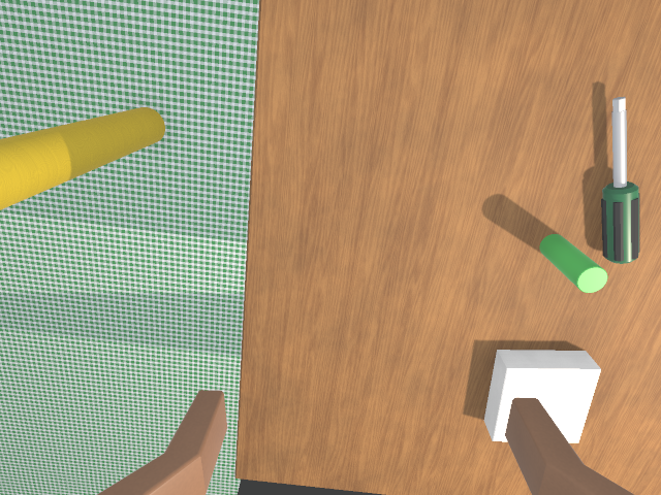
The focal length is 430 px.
Question: How far is the cylinder at x=573, y=263 from where the picture was taken, in inches? Digits only.
Answer: 13.8

Question: Could you tell me how far apart the cylinder at x=573, y=263 and the screwdriver at x=620, y=198 really are, in inches? Digits only.
Answer: 2.8

Question: What is the distance between the box at x=545, y=382 and the spot at x=297, y=260, measured point to point, in inches? Digits only.
Answer: 10.9

